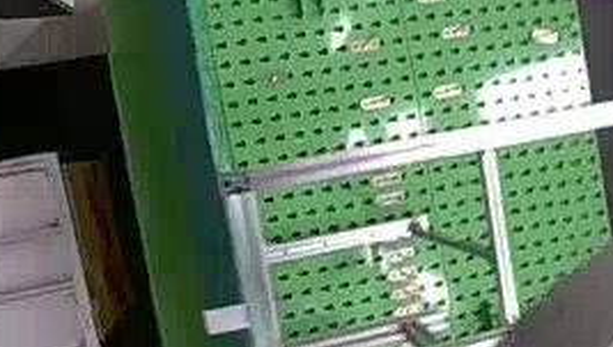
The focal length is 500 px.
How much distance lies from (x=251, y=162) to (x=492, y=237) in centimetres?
62.0

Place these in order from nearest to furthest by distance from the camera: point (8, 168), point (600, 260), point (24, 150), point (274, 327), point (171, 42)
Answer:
1. point (600, 260)
2. point (171, 42)
3. point (274, 327)
4. point (8, 168)
5. point (24, 150)

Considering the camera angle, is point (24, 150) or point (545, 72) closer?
point (24, 150)

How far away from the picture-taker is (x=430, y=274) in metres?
1.316

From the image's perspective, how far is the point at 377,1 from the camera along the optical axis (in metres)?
1.301

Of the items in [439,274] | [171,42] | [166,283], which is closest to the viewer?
[171,42]

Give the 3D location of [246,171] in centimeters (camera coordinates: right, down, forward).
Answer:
(-5.0, -0.2, 41.5)

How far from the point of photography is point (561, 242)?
4.497ft

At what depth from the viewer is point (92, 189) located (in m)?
0.991

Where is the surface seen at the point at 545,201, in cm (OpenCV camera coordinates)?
(65.9, 7.6, 136.5)

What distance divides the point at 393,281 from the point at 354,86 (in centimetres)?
52.1

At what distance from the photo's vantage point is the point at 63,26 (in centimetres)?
130.6

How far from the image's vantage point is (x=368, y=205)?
1.294 m

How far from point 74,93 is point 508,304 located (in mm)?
1077

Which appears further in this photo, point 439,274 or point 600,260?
point 439,274

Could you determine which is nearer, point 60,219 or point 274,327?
point 274,327

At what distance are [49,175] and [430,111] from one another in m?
0.921

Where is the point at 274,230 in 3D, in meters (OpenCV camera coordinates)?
(-0.081, 0.146, 1.258)

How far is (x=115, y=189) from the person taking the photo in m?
1.232

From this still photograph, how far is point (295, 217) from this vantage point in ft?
4.156

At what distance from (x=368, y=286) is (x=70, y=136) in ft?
2.757

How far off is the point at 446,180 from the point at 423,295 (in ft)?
1.023

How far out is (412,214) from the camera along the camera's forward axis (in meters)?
1.309
